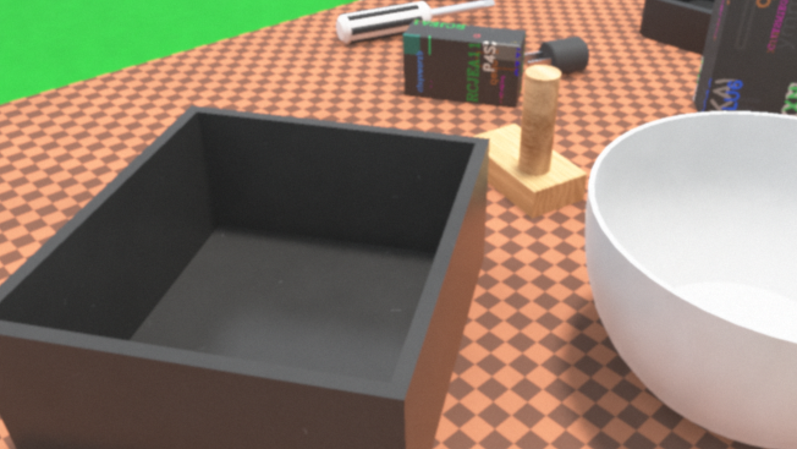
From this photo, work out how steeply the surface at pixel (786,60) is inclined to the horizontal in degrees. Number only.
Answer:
90
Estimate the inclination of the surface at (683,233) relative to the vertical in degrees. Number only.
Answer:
32
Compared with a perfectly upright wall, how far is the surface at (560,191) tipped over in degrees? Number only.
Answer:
0
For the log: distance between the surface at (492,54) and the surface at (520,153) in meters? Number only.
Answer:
0.106
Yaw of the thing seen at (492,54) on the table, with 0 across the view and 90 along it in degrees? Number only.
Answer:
15
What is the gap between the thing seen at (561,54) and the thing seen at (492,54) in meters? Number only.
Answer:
0.016
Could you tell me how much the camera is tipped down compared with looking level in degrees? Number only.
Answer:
35
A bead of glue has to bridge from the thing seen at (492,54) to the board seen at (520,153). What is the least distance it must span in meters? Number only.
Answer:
0.051
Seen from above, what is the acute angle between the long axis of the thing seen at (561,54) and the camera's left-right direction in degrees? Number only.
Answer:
20
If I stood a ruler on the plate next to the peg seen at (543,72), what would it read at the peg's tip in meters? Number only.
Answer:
0.053
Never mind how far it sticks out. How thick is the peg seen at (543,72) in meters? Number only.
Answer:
0.017
